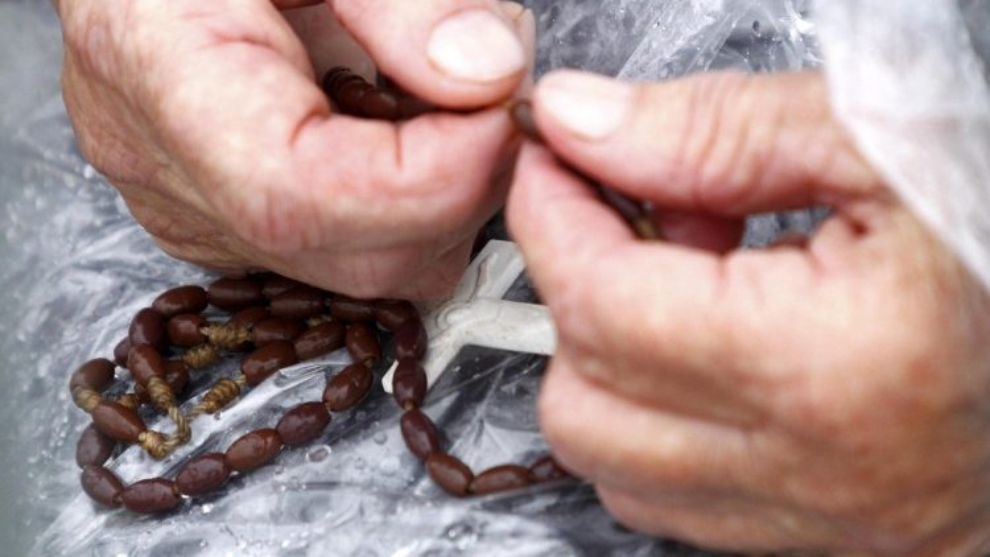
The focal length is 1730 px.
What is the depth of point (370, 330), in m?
0.310
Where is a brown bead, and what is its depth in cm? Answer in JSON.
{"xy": [500, 479], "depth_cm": 27.7}
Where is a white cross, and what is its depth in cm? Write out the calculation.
Pixel: (483, 314)
Edge pixels: (382, 380), (524, 269)
Apparent span = √((524 − 382)² + (380 − 269)²) = 180 px
Actual span ≈ 3.2 cm
Distance from the camera = focal length × actual span / apparent span = 1730 × 3.2 / 180 = 30.8 cm
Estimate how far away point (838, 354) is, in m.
0.220
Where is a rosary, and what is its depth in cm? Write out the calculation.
Pixel: (271, 349)
Edge pixels: (77, 456), (635, 202)
Apparent span = √((635 − 77)² + (456 − 202)²) = 613 px
Actual span ≈ 10.8 cm
Distance from the camera = focal length × actual span / apparent span = 1730 × 10.8 / 613 = 30.5 cm
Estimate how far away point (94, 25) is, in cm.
29.9
